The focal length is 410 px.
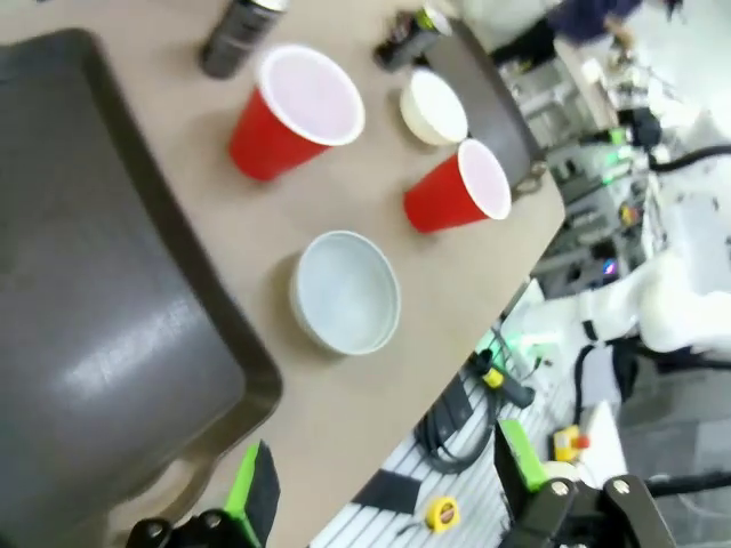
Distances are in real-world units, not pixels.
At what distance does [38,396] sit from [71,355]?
0.040 m

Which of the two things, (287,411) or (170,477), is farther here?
(287,411)

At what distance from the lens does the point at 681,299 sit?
0.565 m

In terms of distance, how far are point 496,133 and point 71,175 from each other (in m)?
0.715

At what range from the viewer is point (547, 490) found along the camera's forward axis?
0.277ft

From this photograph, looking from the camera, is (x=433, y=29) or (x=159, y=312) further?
(x=433, y=29)

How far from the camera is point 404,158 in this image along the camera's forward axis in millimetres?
538

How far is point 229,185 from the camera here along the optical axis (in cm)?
35.7

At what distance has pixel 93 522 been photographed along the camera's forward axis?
21.0 cm

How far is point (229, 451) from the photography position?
0.909 ft

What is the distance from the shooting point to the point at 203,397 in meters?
0.298

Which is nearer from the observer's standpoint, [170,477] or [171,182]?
[170,477]

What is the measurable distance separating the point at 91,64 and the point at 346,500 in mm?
466

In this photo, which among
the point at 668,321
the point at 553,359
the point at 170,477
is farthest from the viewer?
the point at 553,359

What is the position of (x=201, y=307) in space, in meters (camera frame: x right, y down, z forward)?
(-0.131, 0.022, 0.314)

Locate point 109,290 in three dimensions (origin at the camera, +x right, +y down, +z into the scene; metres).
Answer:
(-0.190, 0.008, 0.267)

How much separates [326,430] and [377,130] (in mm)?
369

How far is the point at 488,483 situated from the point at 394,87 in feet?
2.381

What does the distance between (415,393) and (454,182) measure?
236mm

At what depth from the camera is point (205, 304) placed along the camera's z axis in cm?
31.4

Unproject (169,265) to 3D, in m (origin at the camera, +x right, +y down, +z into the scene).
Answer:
(-0.155, -0.012, 0.304)

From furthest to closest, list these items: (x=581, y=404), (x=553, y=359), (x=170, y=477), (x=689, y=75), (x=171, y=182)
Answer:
1. (x=689, y=75)
2. (x=581, y=404)
3. (x=553, y=359)
4. (x=171, y=182)
5. (x=170, y=477)

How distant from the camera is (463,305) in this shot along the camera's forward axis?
0.544 meters
